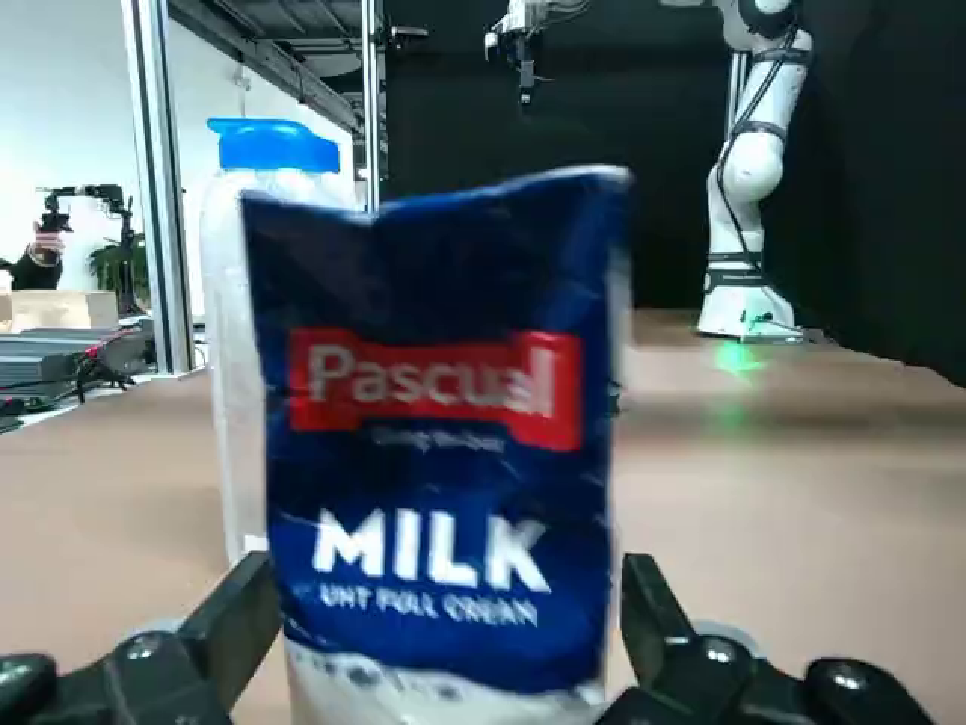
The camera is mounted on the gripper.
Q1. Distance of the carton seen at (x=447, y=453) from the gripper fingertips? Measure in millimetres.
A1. The gap is 54 mm.

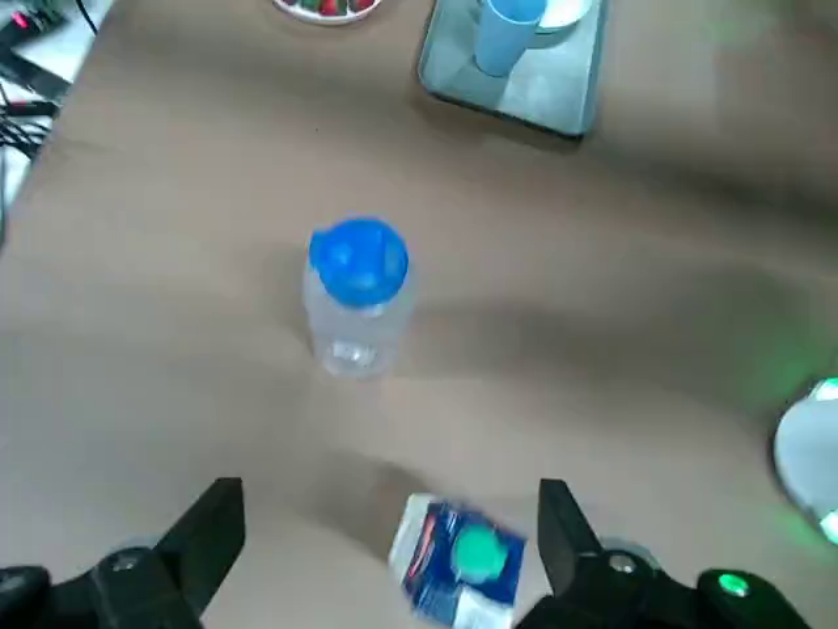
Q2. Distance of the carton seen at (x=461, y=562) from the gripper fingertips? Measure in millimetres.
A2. The gap is 226 mm.

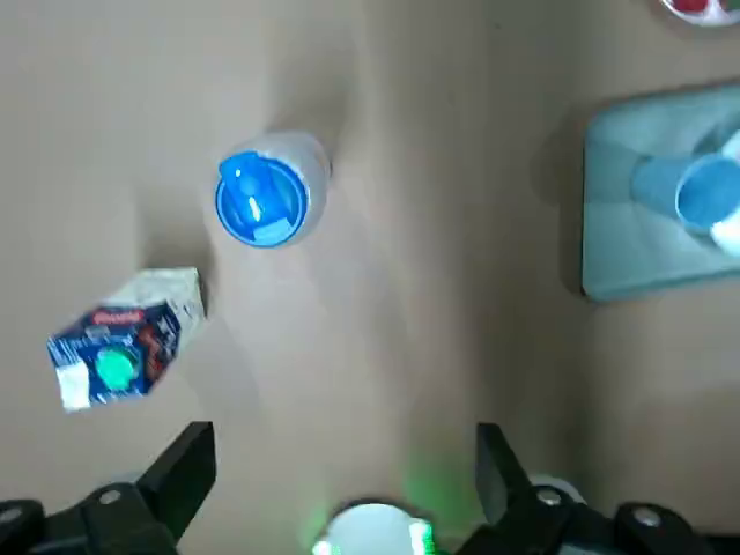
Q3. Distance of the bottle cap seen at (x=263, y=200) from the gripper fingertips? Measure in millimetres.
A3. The gap is 193 mm.

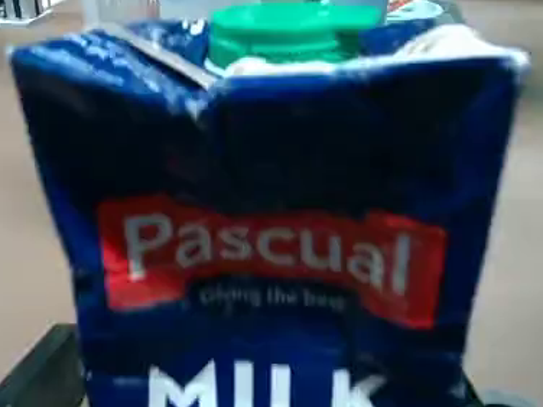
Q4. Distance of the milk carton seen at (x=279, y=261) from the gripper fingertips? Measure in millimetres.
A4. The gap is 82 mm.

